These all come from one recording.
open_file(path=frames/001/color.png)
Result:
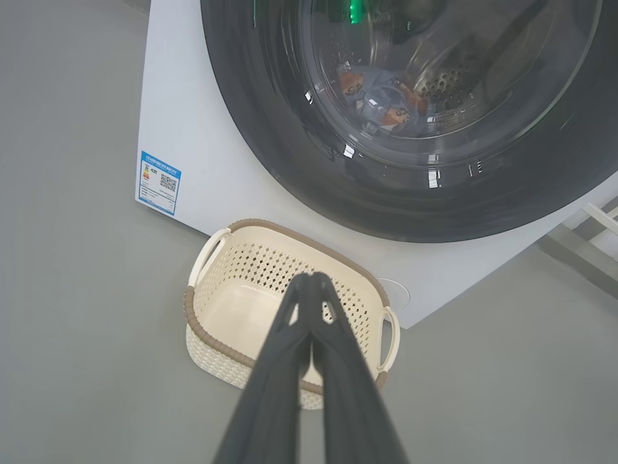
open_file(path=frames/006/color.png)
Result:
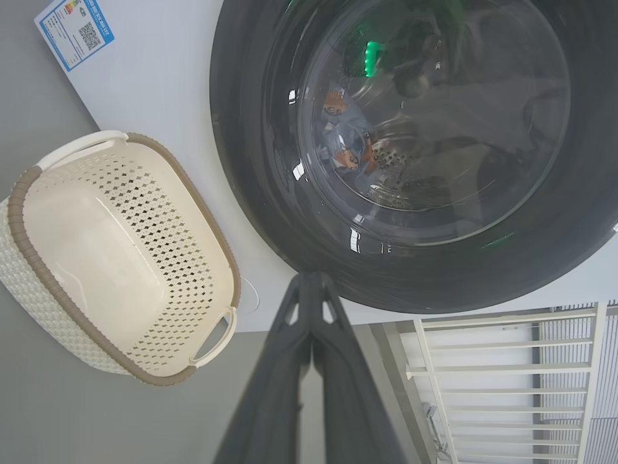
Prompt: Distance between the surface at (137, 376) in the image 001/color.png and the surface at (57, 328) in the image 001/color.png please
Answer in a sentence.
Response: The distance of the surface at (137, 376) in the image 001/color.png from the surface at (57, 328) in the image 001/color.png is about 116 mm.

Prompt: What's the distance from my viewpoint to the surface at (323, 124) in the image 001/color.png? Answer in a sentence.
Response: The distance from the camera to the surface at (323, 124) in the image 001/color.png is 369 mm.

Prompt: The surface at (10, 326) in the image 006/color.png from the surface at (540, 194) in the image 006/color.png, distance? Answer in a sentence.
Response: Measured point to point, the surface at (10, 326) in the image 006/color.png and the surface at (540, 194) in the image 006/color.png are 585 mm apart.

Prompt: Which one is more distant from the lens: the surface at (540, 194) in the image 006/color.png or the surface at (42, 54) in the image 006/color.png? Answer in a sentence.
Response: Of the pair the surface at (540, 194) in the image 006/color.png and the surface at (42, 54) in the image 006/color.png, the one farther out is the surface at (42, 54) in the image 006/color.png.

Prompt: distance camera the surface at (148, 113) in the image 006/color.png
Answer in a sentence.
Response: From the look of it, the surface at (148, 113) in the image 006/color.png is 413 mm from the camera.

